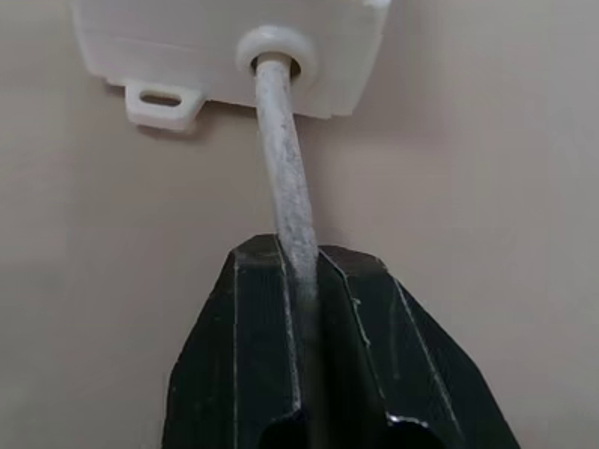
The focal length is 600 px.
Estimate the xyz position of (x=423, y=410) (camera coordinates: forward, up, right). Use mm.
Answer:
(63, -19, 13)

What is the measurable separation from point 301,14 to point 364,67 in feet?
0.053

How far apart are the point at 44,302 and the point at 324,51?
0.071 meters

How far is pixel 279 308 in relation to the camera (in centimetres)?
7.1

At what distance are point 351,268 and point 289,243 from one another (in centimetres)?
1.4

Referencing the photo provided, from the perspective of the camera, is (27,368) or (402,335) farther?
(27,368)

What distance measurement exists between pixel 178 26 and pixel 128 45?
0.011m

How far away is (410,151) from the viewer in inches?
5.53

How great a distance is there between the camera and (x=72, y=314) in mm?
107

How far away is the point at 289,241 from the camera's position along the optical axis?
0.090 metres

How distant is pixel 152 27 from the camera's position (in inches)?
4.39

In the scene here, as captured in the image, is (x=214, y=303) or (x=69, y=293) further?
(x=69, y=293)

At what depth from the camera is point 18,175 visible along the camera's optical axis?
118mm

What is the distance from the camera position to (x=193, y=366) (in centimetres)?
6.4

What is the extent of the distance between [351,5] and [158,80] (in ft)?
0.140

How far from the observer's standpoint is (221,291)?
74 millimetres

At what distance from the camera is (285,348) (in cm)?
6.6

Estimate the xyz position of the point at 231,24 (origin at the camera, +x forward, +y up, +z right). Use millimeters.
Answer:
(111, 38, -13)

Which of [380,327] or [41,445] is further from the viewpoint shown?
[41,445]

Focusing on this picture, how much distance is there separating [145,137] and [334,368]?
7.6 centimetres

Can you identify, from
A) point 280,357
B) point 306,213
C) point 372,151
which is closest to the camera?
point 280,357

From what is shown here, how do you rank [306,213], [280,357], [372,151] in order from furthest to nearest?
1. [372,151]
2. [306,213]
3. [280,357]

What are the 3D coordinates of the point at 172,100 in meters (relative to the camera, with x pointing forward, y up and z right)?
(0.128, 0.027, -0.028)
